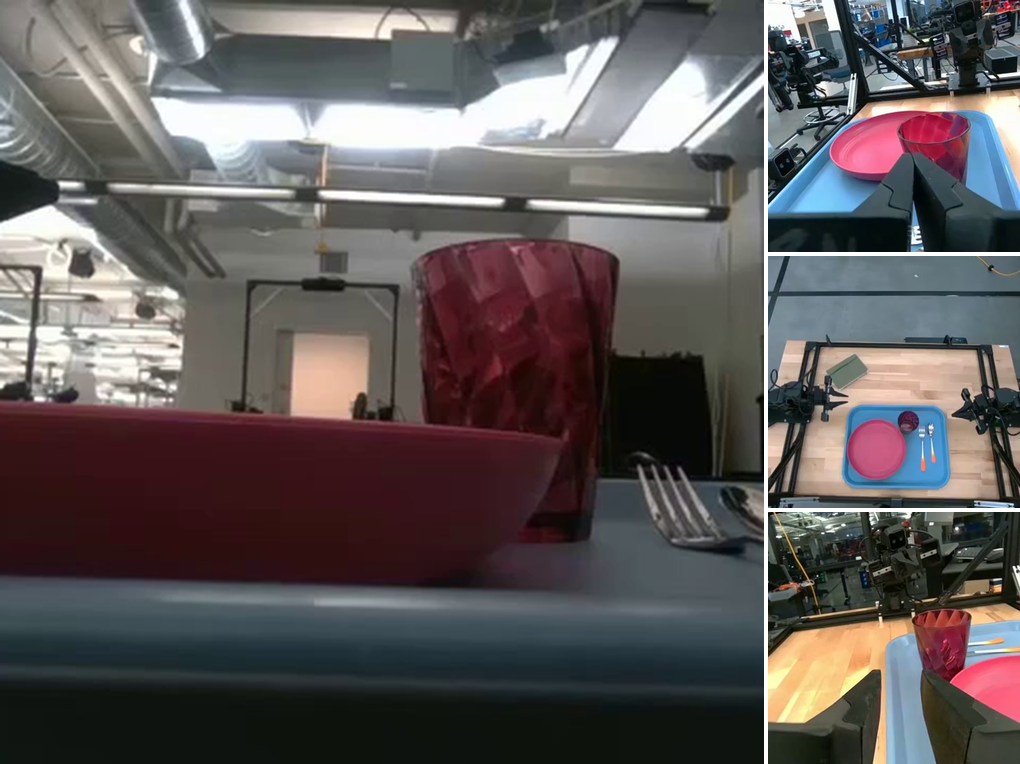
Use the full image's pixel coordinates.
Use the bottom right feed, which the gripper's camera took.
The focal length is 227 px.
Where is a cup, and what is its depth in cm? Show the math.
Position in the image: (941, 645)
Edges: (917, 641), (967, 646)
Size in the image = sqrt((967 - 917)**2 + (646 - 641)**2) = 50 px
True size ~ 7.9 cm
Distance from the camera = focal length * true size / size in the image = 227 * 7.9 / 50 = 35.9 cm
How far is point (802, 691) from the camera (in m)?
0.450
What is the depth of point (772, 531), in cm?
313.6
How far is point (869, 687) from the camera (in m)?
0.083
